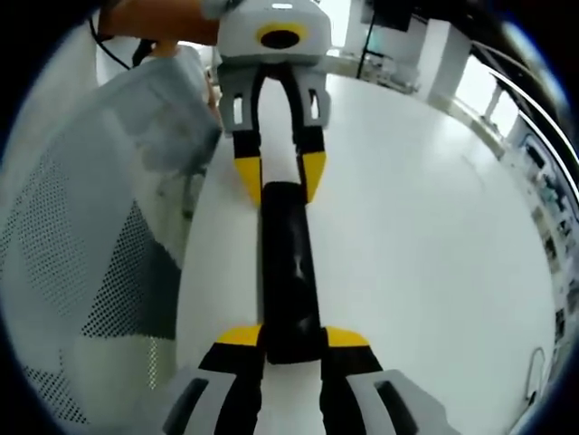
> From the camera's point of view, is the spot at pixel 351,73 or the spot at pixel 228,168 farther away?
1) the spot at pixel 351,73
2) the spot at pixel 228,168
1
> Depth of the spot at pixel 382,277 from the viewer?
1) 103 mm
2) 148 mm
2
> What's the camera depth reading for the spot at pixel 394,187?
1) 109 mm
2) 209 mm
2
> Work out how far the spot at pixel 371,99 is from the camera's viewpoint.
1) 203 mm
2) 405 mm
2
